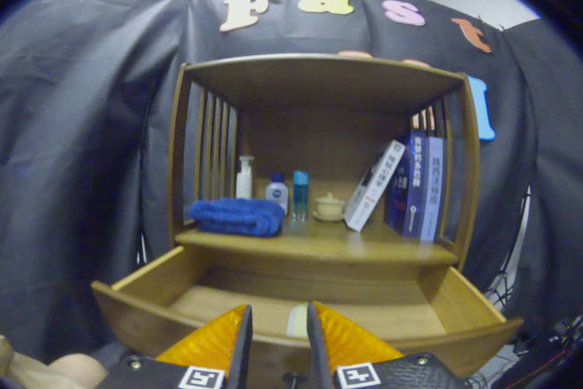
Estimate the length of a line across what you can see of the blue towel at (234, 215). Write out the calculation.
True span ≈ 17.9 cm
Edges: (191, 214), (282, 218)
Span in the image = sqrt((282 - 191)^2 + (218 - 214)^2) = 91 px
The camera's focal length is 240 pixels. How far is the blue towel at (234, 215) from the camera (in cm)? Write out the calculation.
Depth = focal length * true span / span in the image = 240 * 17.9 / 91 = 47.2 cm
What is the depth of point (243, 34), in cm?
68.5
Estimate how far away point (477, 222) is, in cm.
66.8
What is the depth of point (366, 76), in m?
0.384
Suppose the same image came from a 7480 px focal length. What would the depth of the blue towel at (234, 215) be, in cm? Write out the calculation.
Depth = focal length * true span / span in the image = 7480 * 17.9 / 91 = 1471.3 cm
